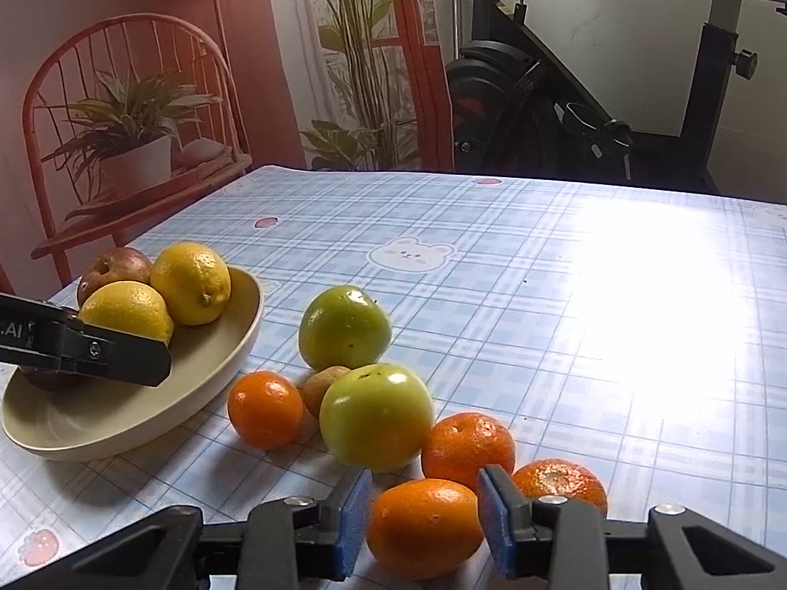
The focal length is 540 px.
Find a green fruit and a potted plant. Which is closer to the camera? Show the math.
Green fruit: pixel (345, 329), depth: about 26.4 cm
Potted plant: pixel (127, 128), depth: about 79.6 cm
Compare the depths: 26.4 < 79.6
Closer to the camera: green fruit
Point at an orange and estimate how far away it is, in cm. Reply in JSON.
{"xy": [421, 523], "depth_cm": 14.5}
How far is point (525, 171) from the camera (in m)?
1.208
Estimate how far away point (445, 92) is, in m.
1.153
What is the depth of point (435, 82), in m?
1.127
